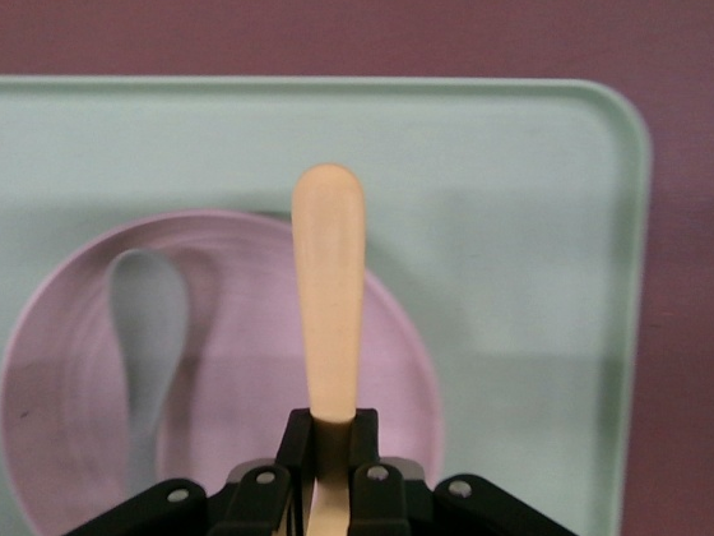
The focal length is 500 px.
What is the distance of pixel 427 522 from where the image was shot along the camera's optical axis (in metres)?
0.108

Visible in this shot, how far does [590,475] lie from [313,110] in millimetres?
216

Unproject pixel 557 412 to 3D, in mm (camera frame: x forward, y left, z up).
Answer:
(232, -95, -69)

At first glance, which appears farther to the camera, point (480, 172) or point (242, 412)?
point (242, 412)

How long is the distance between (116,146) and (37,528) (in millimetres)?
186

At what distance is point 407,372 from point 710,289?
145 millimetres

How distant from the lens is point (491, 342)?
0.754 ft

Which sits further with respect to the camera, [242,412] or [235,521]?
[242,412]

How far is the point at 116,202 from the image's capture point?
0.760 ft

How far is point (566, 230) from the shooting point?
0.723ft

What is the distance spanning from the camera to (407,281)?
22.8 centimetres

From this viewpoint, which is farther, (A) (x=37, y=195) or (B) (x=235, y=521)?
(A) (x=37, y=195)

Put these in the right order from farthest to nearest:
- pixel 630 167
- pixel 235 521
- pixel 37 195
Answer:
pixel 37 195, pixel 630 167, pixel 235 521

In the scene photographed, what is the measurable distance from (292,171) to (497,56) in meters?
0.105

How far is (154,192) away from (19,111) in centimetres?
7.4

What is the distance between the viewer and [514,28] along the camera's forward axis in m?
0.212

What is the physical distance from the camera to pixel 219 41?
0.221 meters

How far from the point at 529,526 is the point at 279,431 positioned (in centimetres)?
16.3

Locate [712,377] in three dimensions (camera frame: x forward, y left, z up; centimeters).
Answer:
(22.8, -16.7, -5.1)

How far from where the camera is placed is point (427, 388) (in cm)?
23.4

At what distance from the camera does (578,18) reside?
210 millimetres

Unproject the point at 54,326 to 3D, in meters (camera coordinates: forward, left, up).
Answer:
(0.228, 0.139, -0.027)

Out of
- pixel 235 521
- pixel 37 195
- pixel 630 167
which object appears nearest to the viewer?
pixel 235 521
